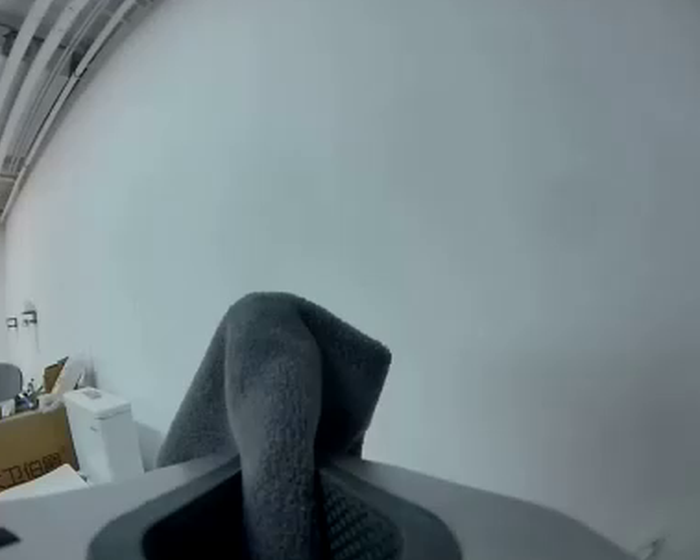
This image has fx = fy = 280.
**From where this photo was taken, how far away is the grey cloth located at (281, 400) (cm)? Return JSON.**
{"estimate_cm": 8.7}

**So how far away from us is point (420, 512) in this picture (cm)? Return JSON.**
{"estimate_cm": 5.7}

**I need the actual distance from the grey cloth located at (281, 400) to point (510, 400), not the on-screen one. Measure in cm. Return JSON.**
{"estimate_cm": 44.9}

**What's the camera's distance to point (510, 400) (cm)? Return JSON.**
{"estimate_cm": 40.7}

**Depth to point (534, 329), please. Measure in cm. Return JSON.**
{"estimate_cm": 40.5}

